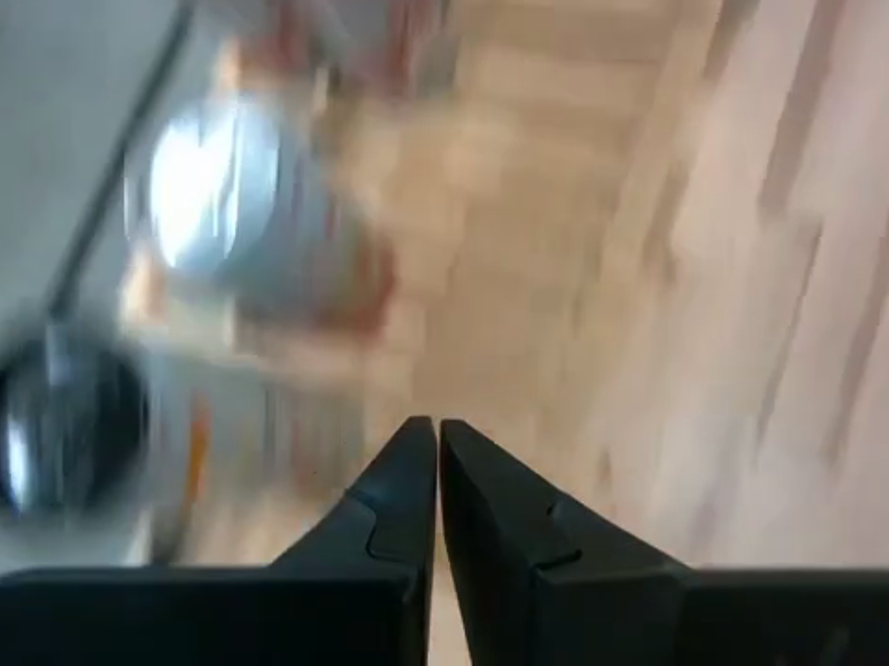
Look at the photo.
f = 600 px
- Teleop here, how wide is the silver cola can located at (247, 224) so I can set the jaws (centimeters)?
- Best guess: 5.4 cm.
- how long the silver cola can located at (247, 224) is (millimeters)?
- I make the silver cola can located at (247, 224) about 95 mm.
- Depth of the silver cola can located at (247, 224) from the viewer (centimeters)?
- Roughly 17.6 cm from the viewpoint.
